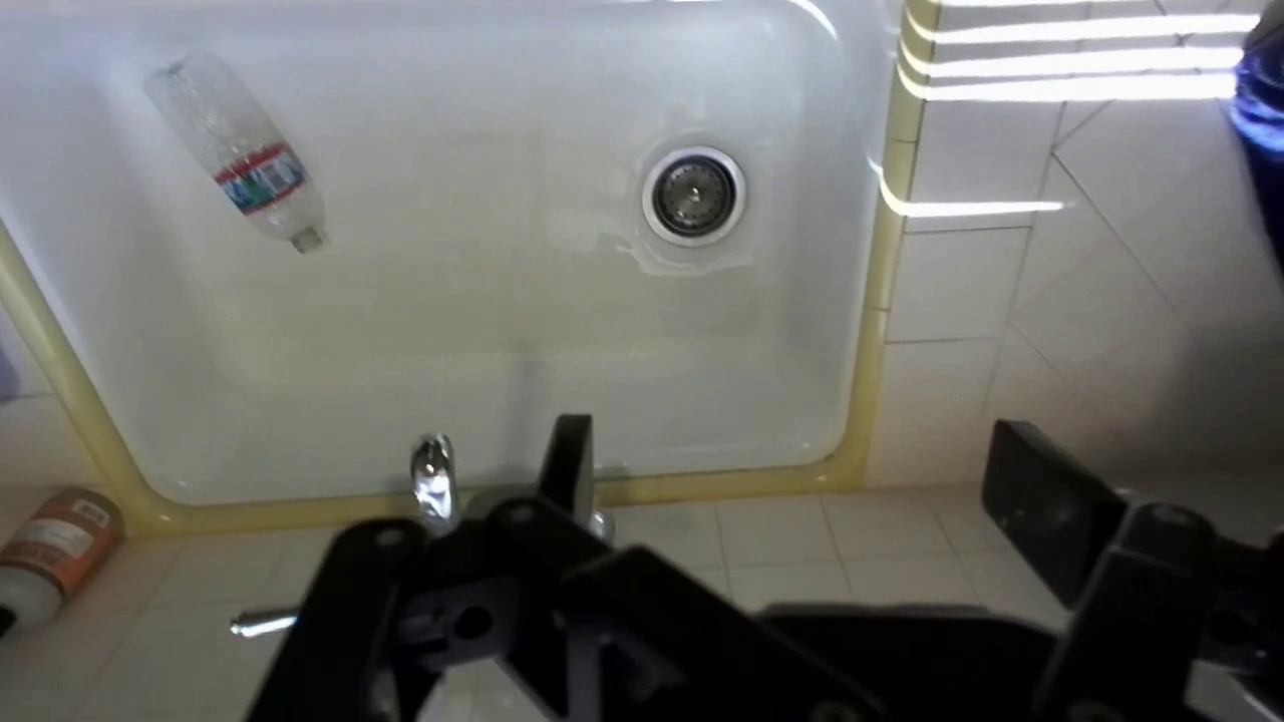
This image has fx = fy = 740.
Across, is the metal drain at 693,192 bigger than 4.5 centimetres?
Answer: Yes
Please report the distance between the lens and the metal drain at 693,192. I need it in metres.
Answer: 0.755 metres
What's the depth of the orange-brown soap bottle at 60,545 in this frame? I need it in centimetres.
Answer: 67.1 centimetres
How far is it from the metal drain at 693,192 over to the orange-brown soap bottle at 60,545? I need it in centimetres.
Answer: 68.0 centimetres
